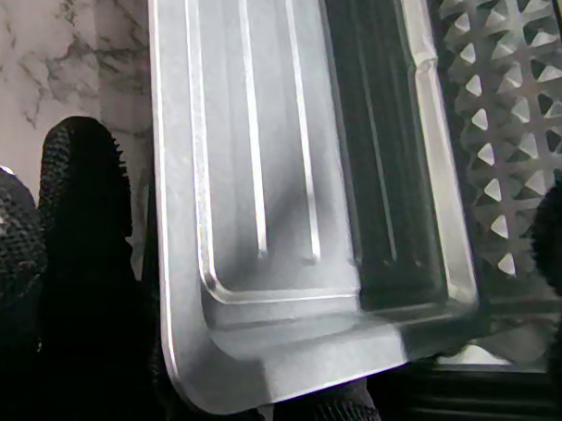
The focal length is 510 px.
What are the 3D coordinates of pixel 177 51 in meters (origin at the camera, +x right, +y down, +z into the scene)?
(-0.019, -0.029, 0.089)

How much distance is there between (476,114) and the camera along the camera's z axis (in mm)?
310

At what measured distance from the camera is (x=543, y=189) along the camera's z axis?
0.290 metres

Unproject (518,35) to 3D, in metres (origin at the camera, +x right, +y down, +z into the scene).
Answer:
(0.133, -0.100, 0.300)

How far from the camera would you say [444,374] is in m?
0.140

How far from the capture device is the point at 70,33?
7.17 inches

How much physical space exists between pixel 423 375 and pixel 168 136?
97 millimetres

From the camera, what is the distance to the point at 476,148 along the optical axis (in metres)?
0.309

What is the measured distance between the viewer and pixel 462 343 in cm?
15.8

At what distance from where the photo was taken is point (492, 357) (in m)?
0.148

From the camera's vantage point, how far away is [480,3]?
1.021ft

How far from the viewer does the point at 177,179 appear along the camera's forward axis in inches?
3.23

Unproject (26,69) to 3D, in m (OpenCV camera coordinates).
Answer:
(-0.088, -0.049, 0.164)
